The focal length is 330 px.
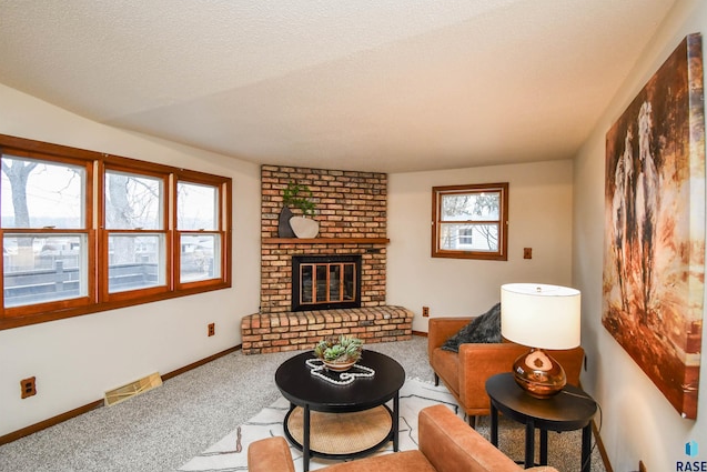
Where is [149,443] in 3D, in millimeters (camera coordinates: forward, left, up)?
(2118, 1293, -1316)

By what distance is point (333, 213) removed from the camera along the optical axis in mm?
4438

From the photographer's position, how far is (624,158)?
1675mm

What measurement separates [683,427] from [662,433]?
20 centimetres

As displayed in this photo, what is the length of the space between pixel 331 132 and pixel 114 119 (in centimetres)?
165

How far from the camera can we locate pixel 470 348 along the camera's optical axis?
220cm

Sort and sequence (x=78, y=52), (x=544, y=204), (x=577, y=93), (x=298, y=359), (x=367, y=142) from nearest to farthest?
(x=78, y=52), (x=577, y=93), (x=298, y=359), (x=367, y=142), (x=544, y=204)

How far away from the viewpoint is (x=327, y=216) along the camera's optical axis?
4.41 metres

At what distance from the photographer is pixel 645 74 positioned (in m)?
1.51

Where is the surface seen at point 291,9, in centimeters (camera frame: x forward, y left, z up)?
(126, 23, 86)

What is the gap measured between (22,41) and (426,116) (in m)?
2.22

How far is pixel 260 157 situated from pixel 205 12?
248 centimetres

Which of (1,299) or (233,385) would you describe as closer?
(1,299)

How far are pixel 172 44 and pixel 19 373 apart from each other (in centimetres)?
234

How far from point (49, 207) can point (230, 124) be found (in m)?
1.40

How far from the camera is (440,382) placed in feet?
9.84

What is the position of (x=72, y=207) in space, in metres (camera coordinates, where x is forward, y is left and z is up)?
(2.53, 2.13, 0.22)

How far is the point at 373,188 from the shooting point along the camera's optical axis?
4.57m

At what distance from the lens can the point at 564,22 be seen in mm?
1325

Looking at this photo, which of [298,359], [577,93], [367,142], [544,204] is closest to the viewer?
[577,93]

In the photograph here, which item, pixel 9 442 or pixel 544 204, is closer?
pixel 9 442

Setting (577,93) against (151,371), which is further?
(151,371)

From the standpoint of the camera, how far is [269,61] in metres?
1.66
